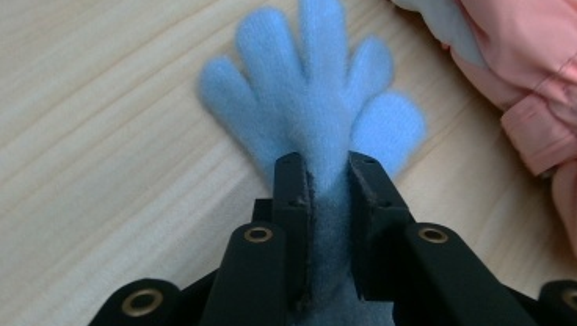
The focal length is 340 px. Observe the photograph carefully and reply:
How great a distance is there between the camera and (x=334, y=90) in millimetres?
108

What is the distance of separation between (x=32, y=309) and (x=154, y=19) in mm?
113

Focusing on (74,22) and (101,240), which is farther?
(74,22)

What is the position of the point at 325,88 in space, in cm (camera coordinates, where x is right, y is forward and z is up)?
(1.2, 10.6, 2.3)

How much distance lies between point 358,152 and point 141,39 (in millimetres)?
100

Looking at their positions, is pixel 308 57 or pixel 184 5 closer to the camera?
pixel 308 57

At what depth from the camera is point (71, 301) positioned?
102 mm

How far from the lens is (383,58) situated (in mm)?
127

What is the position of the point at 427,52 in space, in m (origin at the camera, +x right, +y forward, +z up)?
(0.058, 0.140, 0.046)

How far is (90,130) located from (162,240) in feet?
0.162

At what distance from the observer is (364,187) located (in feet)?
0.267

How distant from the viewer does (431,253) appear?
0.208 feet

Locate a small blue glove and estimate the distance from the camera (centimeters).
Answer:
(315, 105), 10.1 centimeters

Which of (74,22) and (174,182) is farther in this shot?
(74,22)

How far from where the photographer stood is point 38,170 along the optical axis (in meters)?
0.117

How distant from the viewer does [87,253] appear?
0.108m

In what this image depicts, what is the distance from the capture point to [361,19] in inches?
5.74

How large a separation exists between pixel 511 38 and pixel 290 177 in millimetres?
74
